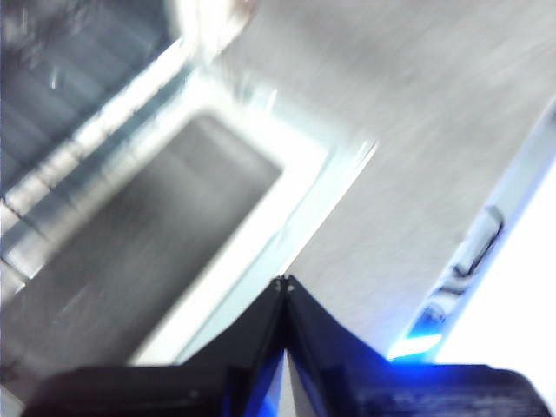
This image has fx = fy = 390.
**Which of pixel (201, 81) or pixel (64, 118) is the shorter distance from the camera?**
pixel (64, 118)

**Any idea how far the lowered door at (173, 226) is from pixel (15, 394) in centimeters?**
16 centimetres

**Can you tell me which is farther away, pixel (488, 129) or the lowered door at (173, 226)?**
pixel (488, 129)

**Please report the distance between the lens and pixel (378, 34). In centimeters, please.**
41 centimetres

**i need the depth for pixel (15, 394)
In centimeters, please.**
27 centimetres

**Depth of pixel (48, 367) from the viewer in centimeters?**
28 centimetres

